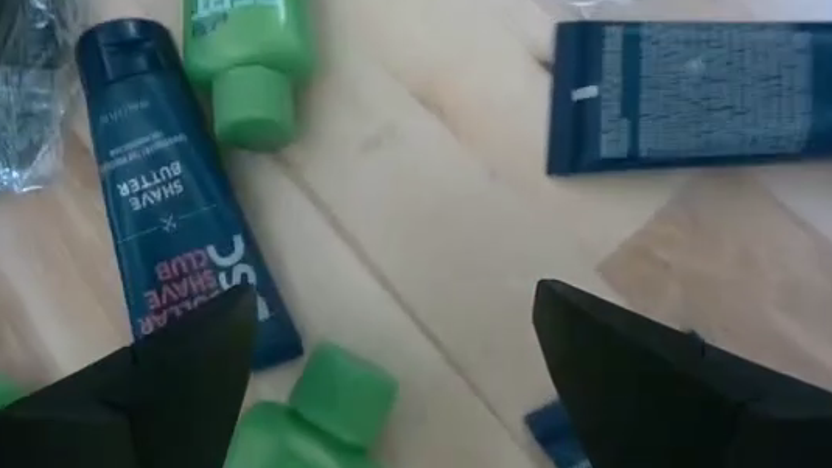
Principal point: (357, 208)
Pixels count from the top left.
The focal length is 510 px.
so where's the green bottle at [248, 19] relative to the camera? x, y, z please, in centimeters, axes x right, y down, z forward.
(-3.0, -5.2, 13.8)
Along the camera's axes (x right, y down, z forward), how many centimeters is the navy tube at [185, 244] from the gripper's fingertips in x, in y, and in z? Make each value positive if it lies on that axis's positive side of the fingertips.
(-5.5, -0.9, 2.4)
